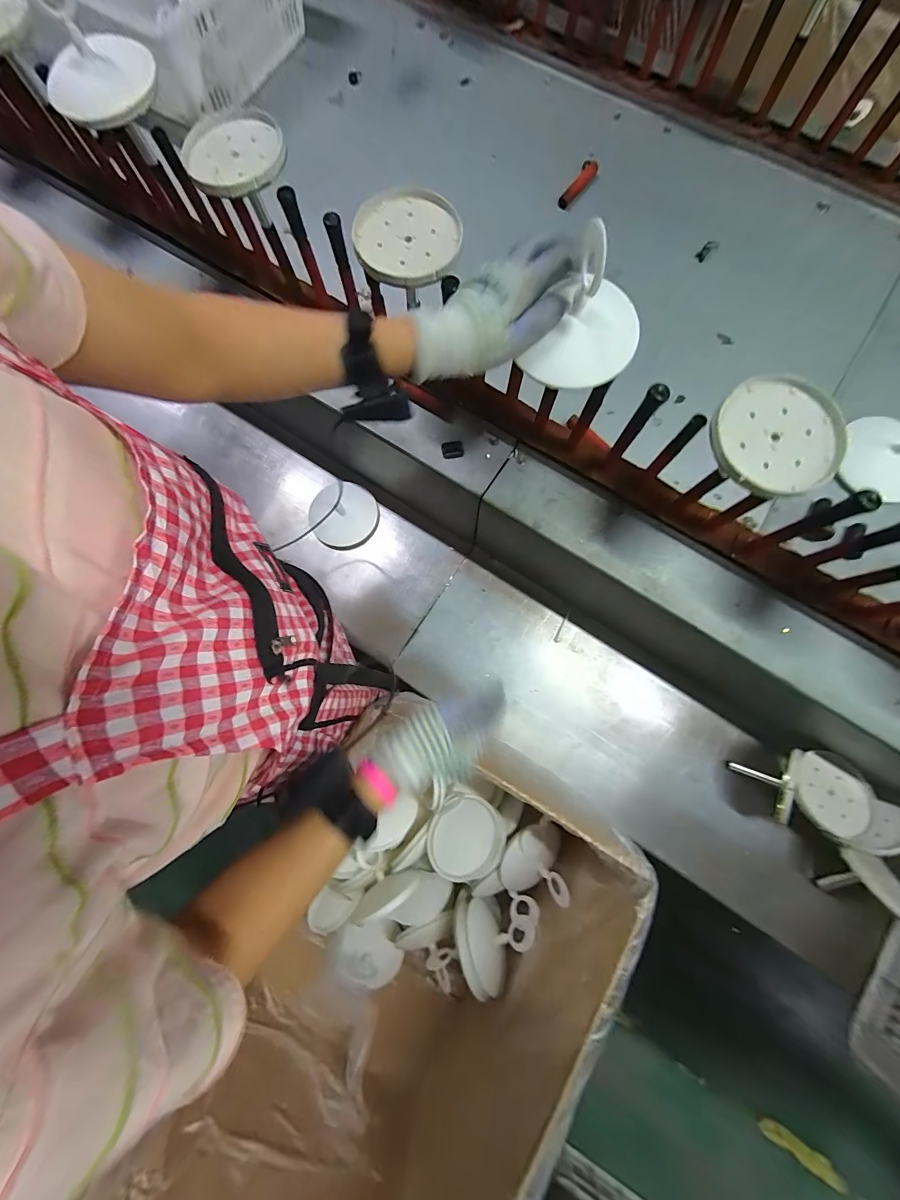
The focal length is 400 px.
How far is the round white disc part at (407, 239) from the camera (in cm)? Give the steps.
Endpoints: (351, 239), (462, 239)
True size: about 11.5 cm
Size in pixels = 462 - 351 = 111 px
Distance = focal length * true size / size in pixels = 400 * 11.5 / 111 = 41.4 cm
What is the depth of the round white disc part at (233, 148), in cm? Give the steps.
Endpoints: (180, 153), (286, 153)
True size: about 11.7 cm
Size in pixels = 286 - 180 = 106 px
Distance = focal length * true size / size in pixels = 400 * 11.7 / 106 = 44.2 cm
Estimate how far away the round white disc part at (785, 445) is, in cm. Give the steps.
Endpoints: (709, 438), (846, 438)
True size: about 12.3 cm
Size in pixels = 846 - 709 = 137 px
Distance = focal length * true size / size in pixels = 400 * 12.3 / 137 = 35.9 cm
